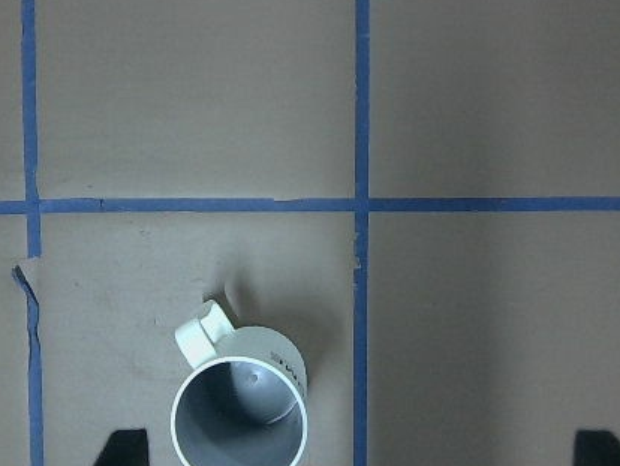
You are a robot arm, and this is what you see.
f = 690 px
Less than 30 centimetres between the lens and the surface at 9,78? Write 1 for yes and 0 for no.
0

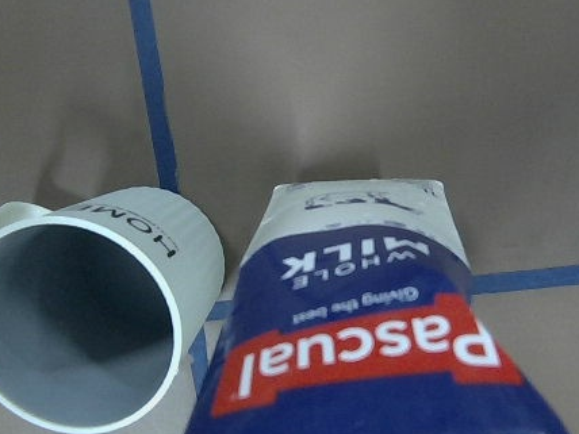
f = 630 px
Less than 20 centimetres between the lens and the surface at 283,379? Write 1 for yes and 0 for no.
1

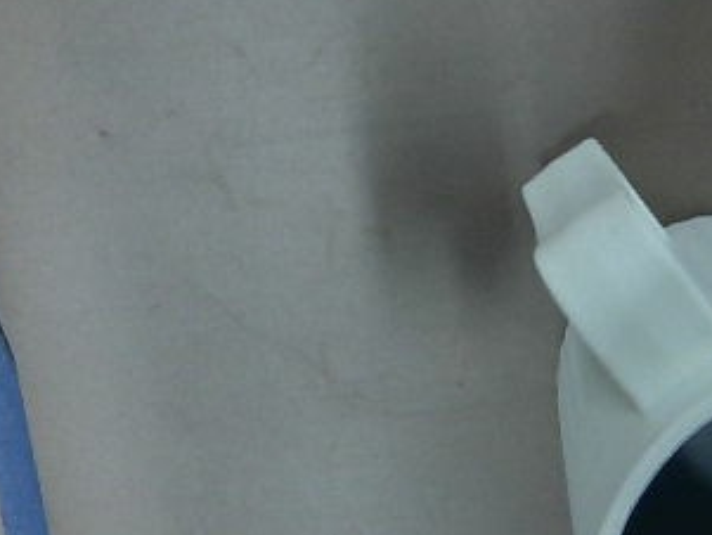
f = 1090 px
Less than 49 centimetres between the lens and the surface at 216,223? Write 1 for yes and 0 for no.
1

